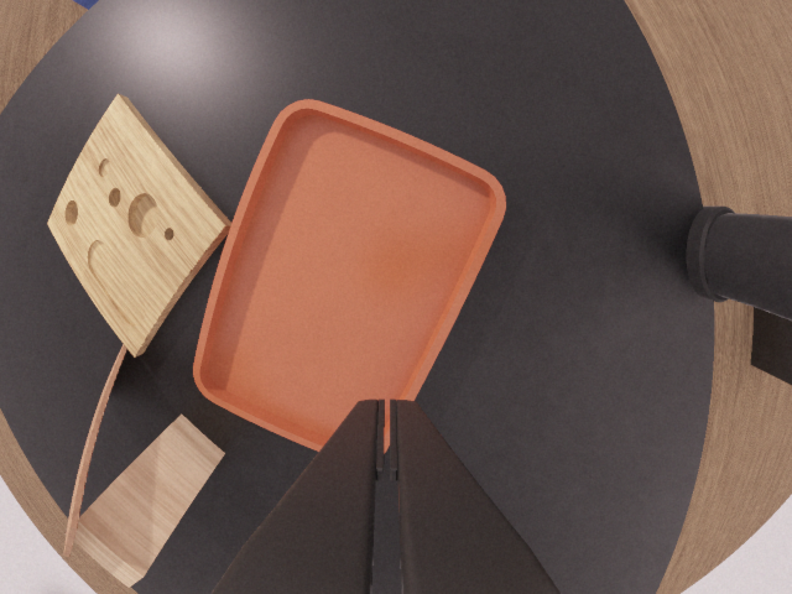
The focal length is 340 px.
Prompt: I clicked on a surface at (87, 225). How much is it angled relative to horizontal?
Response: 0°

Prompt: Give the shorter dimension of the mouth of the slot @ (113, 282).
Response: 3 cm

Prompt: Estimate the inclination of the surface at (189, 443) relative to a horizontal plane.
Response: 90°

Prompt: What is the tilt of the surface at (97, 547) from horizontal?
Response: 1°

